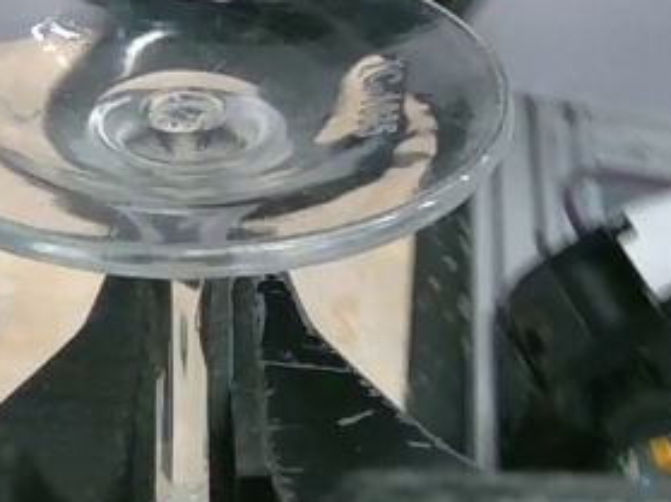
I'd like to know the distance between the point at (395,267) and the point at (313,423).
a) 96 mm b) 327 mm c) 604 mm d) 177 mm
c)
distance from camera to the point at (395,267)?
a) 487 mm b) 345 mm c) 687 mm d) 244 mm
c)
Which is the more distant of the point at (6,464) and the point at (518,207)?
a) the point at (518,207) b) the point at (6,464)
a)
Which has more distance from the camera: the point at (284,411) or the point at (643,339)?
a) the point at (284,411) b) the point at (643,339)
b)
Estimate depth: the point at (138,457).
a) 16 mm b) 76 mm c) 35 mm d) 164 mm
b)
